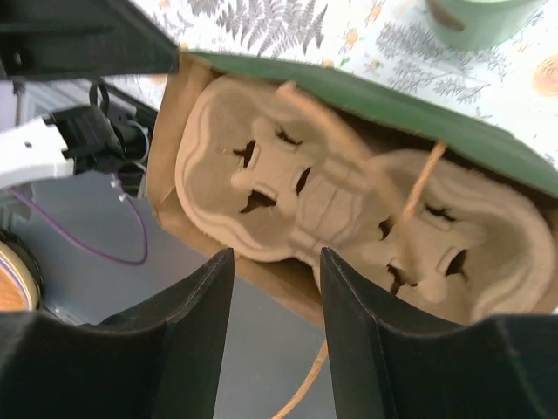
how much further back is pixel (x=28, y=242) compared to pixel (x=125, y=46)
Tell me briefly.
Around 578 mm, I think.
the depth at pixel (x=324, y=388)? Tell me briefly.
528 mm, roughly.
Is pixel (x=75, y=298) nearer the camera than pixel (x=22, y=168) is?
no
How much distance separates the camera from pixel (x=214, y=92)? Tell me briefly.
Approximately 204 mm.
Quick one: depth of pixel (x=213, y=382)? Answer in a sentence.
The camera is 105 mm from pixel (x=213, y=382).
